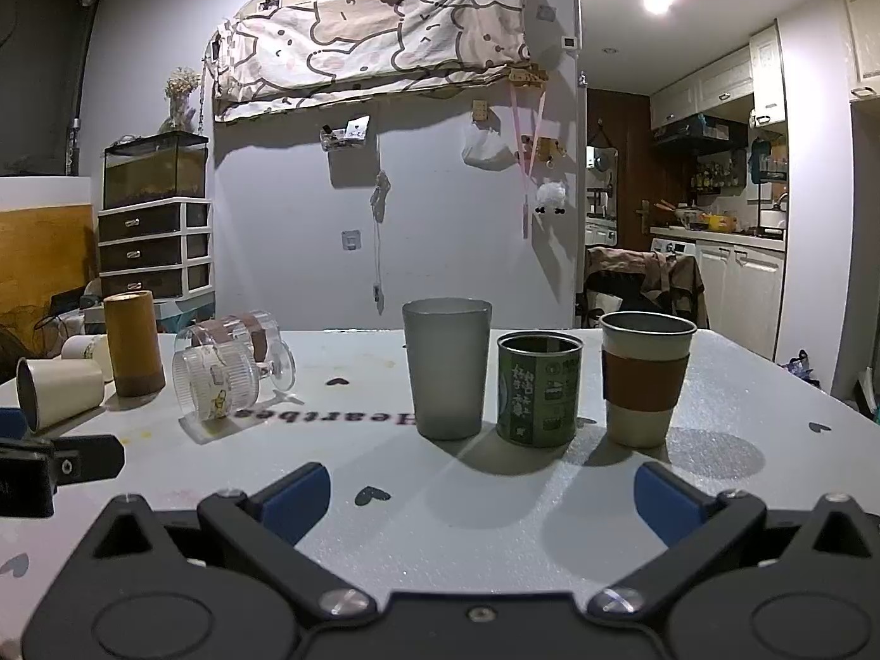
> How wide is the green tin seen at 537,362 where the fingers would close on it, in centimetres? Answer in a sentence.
The green tin seen at 537,362 is roughly 6.6 cm across.
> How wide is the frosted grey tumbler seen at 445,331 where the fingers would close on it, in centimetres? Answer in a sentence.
The frosted grey tumbler seen at 445,331 is roughly 6.4 cm across.
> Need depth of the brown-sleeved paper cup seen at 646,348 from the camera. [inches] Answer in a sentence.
Along the camera's viewing axis, the brown-sleeved paper cup seen at 646,348 is 13.7 in out.
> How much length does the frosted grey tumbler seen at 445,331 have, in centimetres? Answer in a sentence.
At its longest, the frosted grey tumbler seen at 445,331 measures roughly 12.3 cm.
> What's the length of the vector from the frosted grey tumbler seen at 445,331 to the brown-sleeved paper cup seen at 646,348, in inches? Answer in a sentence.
The distance separating the frosted grey tumbler seen at 445,331 and the brown-sleeved paper cup seen at 646,348 is roughly 6.2 in.
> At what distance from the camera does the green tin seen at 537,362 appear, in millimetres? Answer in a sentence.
Relative to the camera, the green tin seen at 537,362 sits at a depth of 365 mm.
